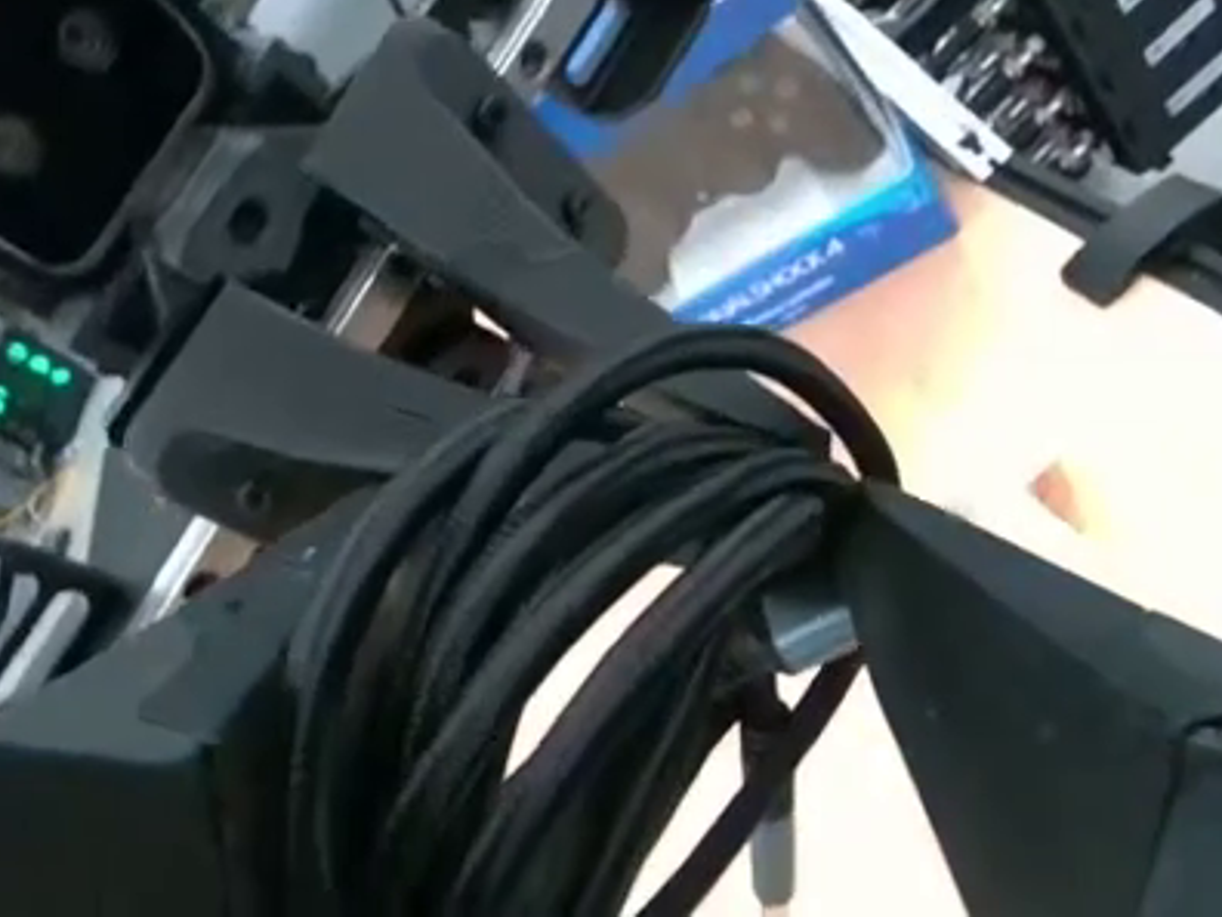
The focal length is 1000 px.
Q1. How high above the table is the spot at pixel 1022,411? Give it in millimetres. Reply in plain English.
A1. Its height is 0 millimetres.

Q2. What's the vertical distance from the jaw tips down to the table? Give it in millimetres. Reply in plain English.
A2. I'd estimate 266 millimetres.

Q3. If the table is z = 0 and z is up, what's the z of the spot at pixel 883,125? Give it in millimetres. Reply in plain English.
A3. It's 60 millimetres up.

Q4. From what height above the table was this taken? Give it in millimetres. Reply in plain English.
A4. The camera is at 341 millimetres.

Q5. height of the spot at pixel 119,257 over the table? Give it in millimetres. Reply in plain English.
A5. Its height is 312 millimetres.

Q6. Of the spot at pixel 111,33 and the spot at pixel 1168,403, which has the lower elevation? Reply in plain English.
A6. The spot at pixel 1168,403 is lower.

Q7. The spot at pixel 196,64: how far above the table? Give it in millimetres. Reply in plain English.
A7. It's 320 millimetres up.

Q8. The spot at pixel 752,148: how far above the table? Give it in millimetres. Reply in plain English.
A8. It's 91 millimetres up.

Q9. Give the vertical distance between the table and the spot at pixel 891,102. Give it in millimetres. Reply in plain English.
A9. Its height is 52 millimetres.

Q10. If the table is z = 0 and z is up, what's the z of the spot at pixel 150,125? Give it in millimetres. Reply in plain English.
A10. It's 320 millimetres up.

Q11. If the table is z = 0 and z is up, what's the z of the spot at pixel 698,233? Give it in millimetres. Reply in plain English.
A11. Its height is 68 millimetres.

